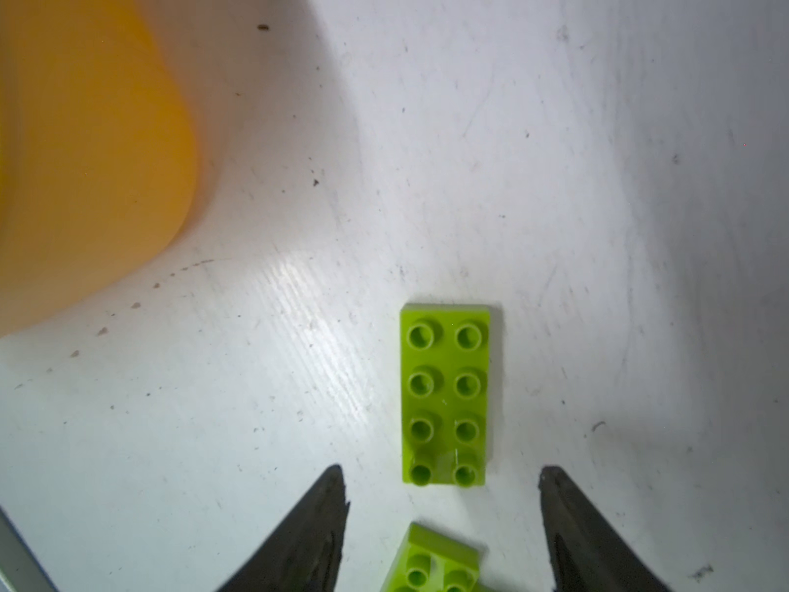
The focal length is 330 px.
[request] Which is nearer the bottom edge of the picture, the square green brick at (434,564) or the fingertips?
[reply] the square green brick at (434,564)
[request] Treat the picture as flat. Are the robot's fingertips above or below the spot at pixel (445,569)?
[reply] above
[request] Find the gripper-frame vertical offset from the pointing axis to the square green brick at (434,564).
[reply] down 6.3 cm
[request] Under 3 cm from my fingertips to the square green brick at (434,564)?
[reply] no
